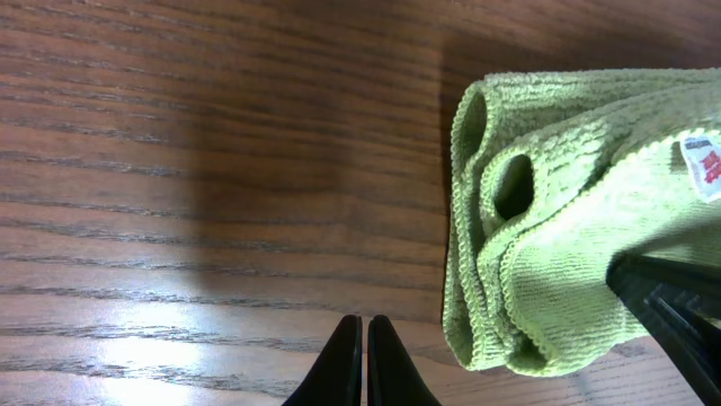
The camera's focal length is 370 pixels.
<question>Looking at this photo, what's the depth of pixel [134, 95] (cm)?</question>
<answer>11.0 cm or so.</answer>
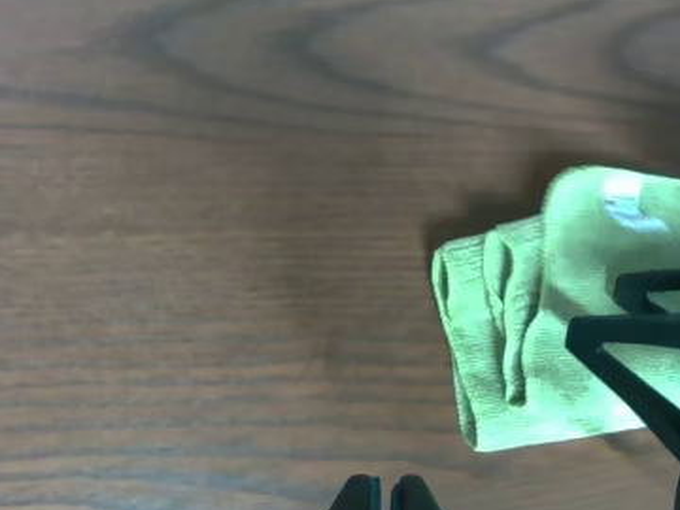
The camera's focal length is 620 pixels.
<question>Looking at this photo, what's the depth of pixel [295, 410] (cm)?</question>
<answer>30.4 cm or so.</answer>
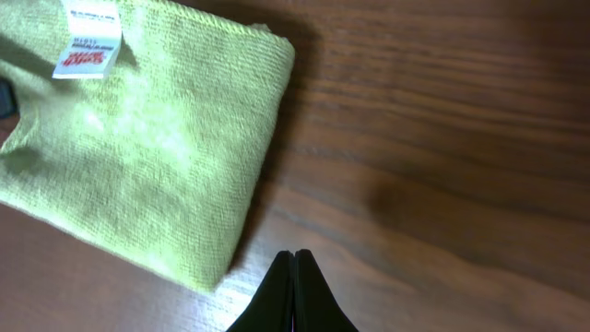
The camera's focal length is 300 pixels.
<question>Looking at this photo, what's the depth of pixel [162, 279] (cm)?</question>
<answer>16.5 cm or so.</answer>
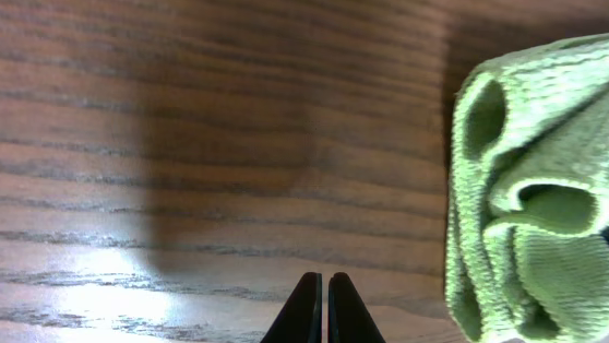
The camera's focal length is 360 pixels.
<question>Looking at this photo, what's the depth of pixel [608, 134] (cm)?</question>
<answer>10.0 cm or so.</answer>
